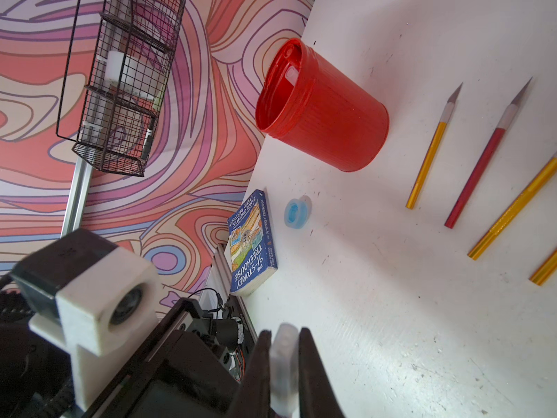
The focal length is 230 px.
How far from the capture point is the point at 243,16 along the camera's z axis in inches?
23.29

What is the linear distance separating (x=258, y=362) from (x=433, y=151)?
0.906 feet

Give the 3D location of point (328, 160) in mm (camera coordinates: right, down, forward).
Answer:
(71, -65, 333)

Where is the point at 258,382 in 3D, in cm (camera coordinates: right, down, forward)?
(-0.6, 4.6, 6.7)

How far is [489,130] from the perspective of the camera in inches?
8.59

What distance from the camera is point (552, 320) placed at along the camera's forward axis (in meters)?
0.162

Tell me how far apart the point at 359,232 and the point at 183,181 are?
1.726ft

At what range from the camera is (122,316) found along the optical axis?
11.0 cm

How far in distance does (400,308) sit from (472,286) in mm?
74

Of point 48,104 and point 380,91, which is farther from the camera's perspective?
point 48,104

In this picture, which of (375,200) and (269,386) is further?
(375,200)

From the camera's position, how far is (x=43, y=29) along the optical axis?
18.26 inches

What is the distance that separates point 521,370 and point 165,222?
2.394 feet

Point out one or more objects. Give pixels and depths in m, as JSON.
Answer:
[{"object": "blue tape roll", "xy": [296, 214], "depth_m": 0.425}, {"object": "blue book", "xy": [251, 242], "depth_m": 0.525}]

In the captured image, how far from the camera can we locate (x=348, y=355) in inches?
11.60

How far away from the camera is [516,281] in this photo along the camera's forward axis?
0.597 feet

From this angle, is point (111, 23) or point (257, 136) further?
point (257, 136)

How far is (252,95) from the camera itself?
662 mm
